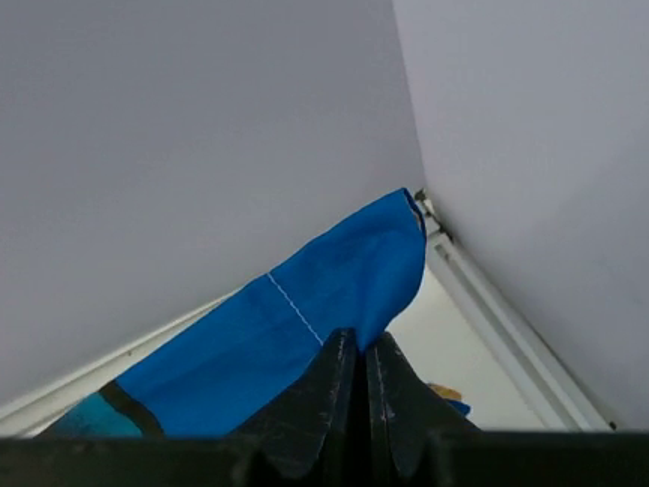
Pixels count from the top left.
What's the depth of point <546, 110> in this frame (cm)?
About 37.3 cm from the camera.
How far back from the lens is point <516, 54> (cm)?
Around 37.3 cm.
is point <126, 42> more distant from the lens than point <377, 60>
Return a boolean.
False
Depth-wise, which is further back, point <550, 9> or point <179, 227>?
Point <179, 227>.
